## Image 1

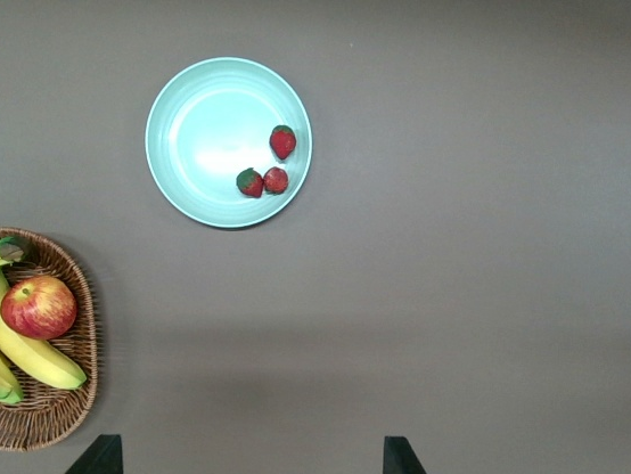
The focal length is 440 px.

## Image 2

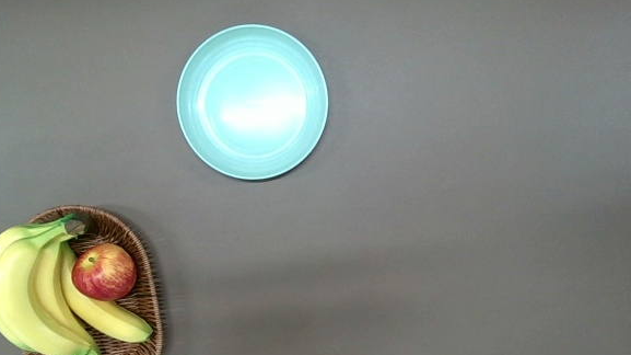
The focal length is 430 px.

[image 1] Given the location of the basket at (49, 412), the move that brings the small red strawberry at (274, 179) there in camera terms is 29 cm to the left, 29 cm down and 4 cm forward.
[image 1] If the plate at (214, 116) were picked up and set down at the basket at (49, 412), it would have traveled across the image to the left.
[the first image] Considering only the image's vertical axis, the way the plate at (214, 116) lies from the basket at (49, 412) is up.
